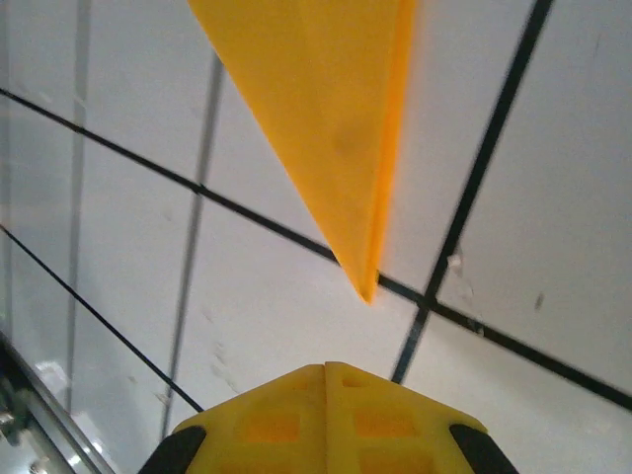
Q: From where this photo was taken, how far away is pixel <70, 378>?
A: I'd estimate 26.3 cm.
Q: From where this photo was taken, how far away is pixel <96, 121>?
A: I'd estimate 19.6 cm.
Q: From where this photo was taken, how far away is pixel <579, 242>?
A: I'd estimate 8.8 cm.
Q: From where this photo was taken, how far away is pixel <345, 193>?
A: I'd estimate 11.9 cm.
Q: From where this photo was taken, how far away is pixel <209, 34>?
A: I'd estimate 14.0 cm.
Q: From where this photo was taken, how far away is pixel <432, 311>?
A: I'd estimate 11.0 cm.
